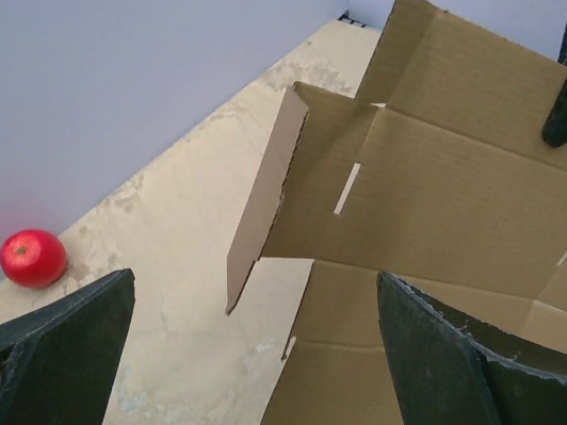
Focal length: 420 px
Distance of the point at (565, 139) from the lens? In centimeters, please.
22.4 centimeters.
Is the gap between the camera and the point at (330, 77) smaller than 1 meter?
Yes.
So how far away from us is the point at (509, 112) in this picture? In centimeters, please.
21.6 centimeters.
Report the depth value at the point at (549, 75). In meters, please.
0.209 meters.
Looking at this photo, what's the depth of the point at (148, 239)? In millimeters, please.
588 millimeters.
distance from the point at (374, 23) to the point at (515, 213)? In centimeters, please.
76.2 centimeters.
